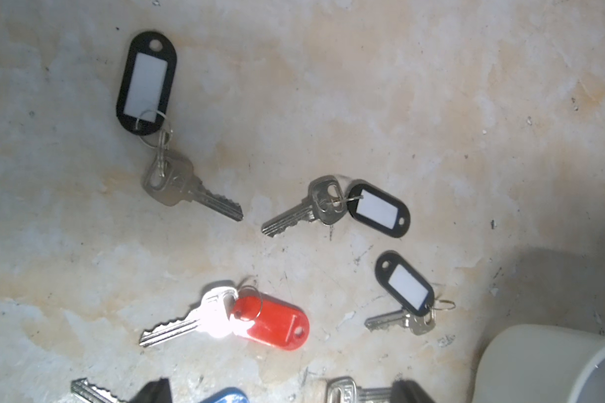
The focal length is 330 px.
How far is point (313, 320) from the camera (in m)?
0.20
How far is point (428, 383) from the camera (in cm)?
22.3
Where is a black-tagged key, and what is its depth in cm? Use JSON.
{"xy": [399, 278], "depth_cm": 21.1}
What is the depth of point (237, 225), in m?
0.18
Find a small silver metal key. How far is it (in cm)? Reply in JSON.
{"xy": [175, 186], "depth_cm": 16.9}
